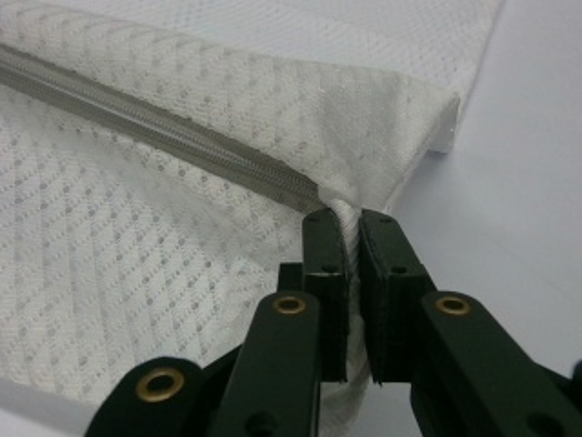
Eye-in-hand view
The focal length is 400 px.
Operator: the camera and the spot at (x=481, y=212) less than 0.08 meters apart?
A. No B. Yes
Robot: A
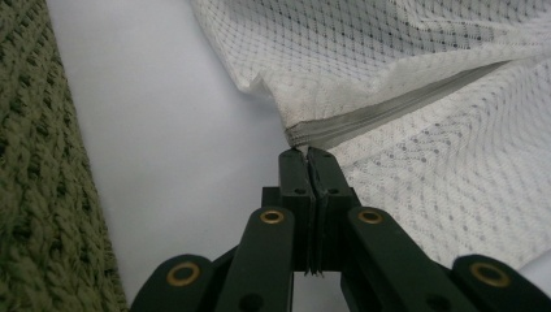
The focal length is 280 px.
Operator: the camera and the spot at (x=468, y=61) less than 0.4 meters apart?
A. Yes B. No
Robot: A
